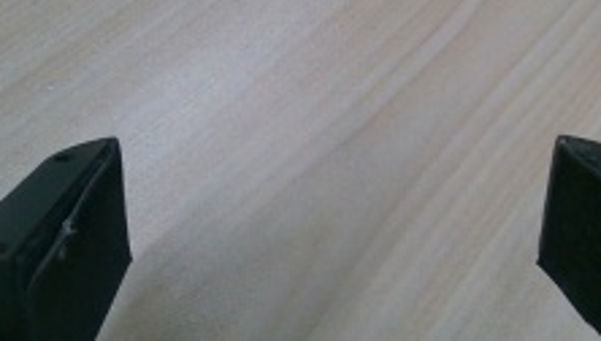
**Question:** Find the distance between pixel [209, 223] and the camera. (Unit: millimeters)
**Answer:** 135 millimeters.

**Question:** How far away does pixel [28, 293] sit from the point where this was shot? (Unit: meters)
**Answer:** 0.066 meters.

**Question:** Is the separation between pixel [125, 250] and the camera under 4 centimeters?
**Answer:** No.

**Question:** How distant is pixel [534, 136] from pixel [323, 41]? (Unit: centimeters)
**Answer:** 6.2 centimeters.

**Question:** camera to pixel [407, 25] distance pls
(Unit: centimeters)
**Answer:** 16.3 centimeters.

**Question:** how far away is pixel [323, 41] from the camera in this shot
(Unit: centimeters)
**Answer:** 15.6 centimeters.

